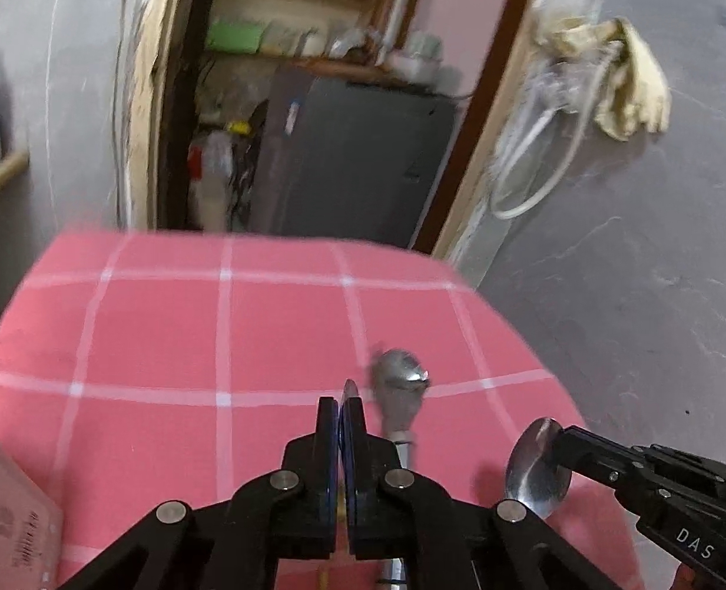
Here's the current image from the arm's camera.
1. Which sits further from the lens, the surface at (340, 213) or the surface at (30, 304)?
the surface at (340, 213)
2. Any idea how far the surface at (340, 213) is from the surface at (389, 549)?
112.9 centimeters
3. I need the actual distance from the surface at (224, 119) to the surface at (30, 304), not the on-screen one.
173.3 centimeters
4. Guess how far the surface at (330, 244) is from the lens.
36.7 centimeters
5. For the surface at (49, 334) and the surface at (389, 549), whose distance to the camera is larger?
the surface at (49, 334)
6. Depth estimate for the surface at (224, 119), please.
161.1 centimeters
7. From this vantage point, how far off is the surface at (445, 102)?
101.2 centimeters
